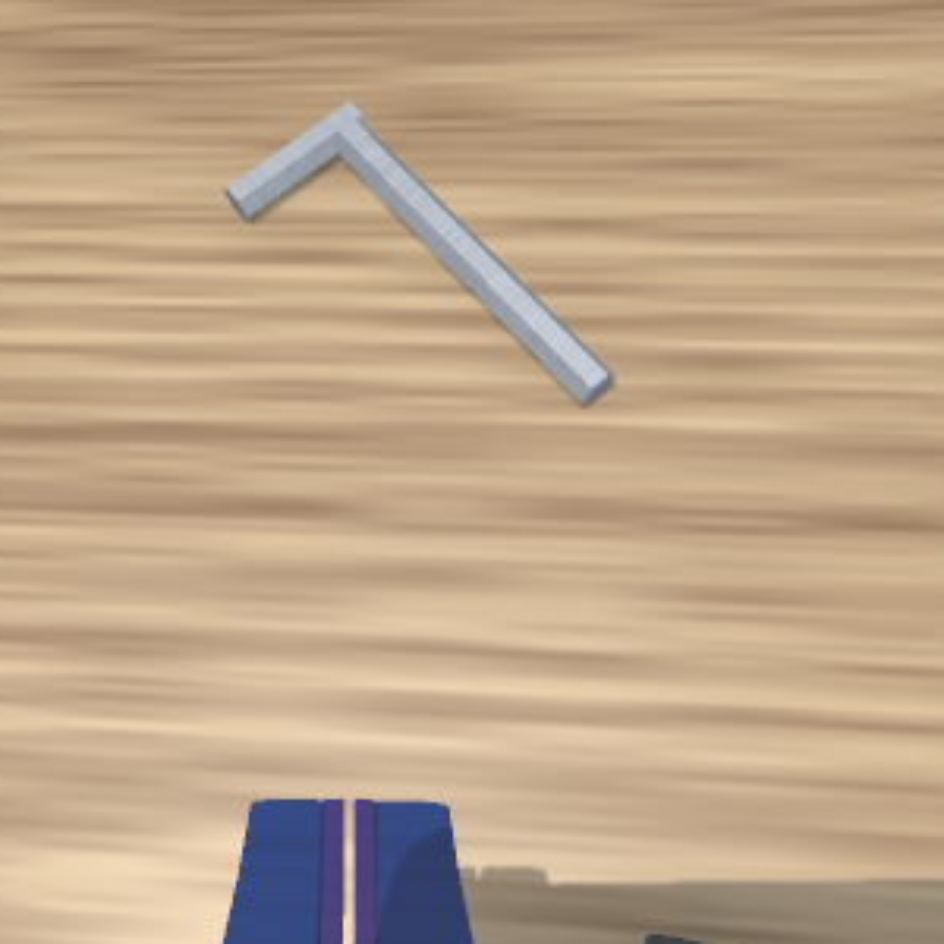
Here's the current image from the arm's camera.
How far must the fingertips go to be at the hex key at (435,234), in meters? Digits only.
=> 0.117
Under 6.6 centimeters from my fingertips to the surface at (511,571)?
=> no
